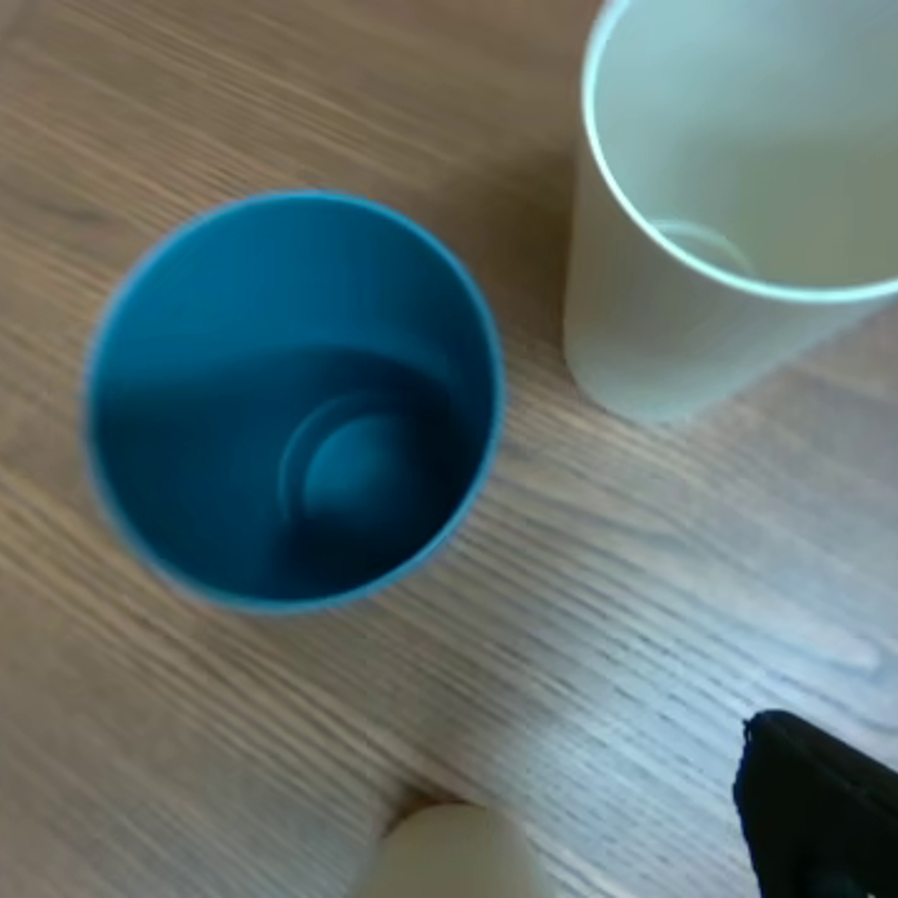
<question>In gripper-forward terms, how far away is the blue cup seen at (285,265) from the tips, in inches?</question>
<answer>5.5</answer>
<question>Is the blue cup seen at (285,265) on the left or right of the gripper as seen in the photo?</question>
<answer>left</answer>
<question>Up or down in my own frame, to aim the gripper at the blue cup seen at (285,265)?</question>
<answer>up</answer>
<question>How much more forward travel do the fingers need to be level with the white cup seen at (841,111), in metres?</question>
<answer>0.156</answer>
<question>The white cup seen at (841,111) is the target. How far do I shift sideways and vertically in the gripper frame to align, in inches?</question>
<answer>4.8 right, 2.4 up</answer>
